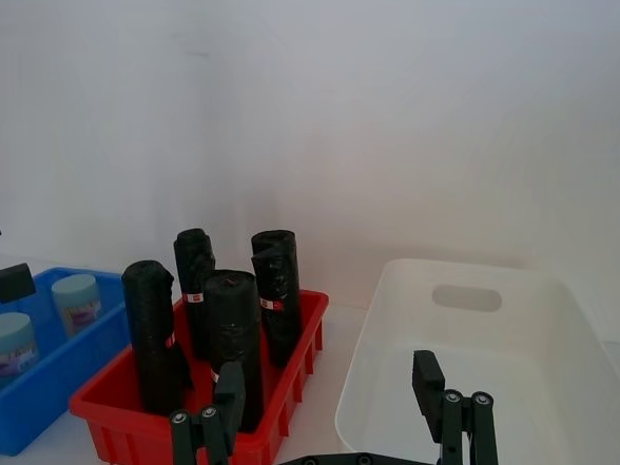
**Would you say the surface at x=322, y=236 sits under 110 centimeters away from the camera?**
yes

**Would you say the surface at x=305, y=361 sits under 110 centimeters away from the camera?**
yes

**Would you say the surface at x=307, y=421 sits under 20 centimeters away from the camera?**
no

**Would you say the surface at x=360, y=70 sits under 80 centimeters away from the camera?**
yes

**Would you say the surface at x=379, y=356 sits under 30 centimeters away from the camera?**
no

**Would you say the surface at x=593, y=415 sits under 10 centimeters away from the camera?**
no

